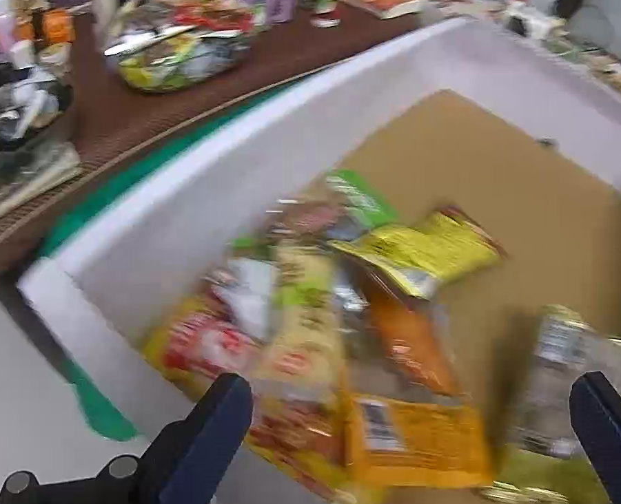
Query: Do you have the cluttered brown table in sight? (yes/no)
Result: yes
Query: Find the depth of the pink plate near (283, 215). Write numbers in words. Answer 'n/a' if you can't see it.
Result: n/a
